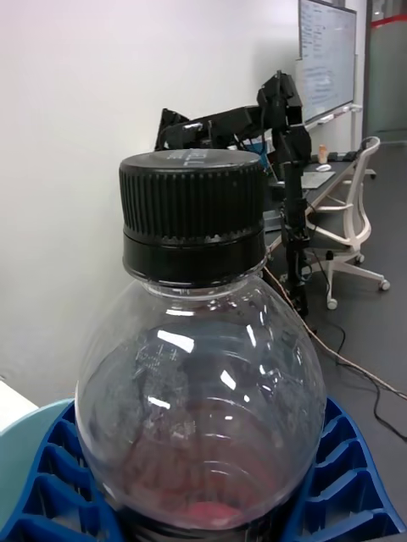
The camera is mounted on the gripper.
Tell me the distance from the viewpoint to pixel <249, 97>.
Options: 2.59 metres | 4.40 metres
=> 2.59 metres
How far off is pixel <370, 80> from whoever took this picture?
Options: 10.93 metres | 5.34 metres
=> 5.34 metres
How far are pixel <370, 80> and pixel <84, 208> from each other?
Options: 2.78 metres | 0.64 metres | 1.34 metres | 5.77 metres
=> 5.77 metres
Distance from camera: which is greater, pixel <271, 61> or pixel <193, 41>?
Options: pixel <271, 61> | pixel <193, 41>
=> pixel <271, 61>
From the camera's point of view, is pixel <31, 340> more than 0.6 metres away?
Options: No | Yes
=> Yes
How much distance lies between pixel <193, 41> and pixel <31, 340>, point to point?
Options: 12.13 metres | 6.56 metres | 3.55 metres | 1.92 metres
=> 1.92 metres
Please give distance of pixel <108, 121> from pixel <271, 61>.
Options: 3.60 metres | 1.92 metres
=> 1.92 metres
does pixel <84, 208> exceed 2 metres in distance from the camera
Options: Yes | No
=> No
